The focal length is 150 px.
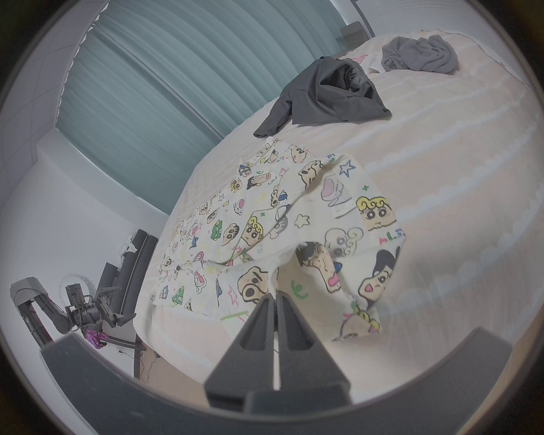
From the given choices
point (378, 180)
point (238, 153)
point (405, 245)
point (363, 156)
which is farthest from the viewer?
point (238, 153)

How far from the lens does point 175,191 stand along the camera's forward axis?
1.883m

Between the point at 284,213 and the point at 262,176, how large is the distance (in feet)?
0.465

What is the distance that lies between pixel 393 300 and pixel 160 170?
89.25 inches

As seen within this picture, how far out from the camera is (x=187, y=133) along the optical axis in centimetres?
132.3

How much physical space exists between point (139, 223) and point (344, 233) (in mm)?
2551

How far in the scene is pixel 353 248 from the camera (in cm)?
13.3

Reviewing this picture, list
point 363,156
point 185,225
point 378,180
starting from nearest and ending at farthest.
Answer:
point 378,180, point 363,156, point 185,225

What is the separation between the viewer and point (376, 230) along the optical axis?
123mm

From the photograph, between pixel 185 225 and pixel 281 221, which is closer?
pixel 281 221

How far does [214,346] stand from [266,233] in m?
0.188

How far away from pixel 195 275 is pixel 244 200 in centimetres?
18.4

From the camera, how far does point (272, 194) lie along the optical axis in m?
0.262

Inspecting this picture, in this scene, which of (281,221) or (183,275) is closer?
(281,221)

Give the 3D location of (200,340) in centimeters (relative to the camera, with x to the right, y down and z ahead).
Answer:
(-11.5, 20.0, 17.9)

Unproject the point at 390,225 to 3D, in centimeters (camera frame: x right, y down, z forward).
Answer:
(11.2, 0.7, 11.4)

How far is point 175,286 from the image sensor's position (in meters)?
0.298

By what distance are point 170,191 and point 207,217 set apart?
1.992 m

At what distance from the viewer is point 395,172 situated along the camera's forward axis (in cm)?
14.1

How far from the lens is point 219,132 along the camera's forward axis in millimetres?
1373

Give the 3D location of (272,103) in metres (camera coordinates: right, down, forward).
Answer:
(0.007, -0.787, 0.854)

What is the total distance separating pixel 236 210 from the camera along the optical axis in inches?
12.60

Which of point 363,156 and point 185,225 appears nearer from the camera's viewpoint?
point 363,156
